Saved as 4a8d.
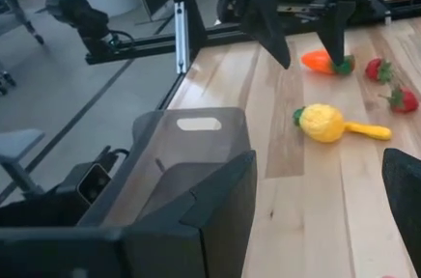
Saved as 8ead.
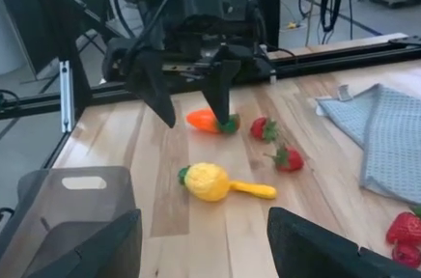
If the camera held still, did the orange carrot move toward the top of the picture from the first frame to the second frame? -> no
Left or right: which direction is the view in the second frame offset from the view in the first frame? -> right
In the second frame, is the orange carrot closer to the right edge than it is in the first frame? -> no
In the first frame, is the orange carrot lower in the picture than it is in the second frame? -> no
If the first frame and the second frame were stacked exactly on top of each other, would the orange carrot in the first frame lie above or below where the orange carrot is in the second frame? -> above
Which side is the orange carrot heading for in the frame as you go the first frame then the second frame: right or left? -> left
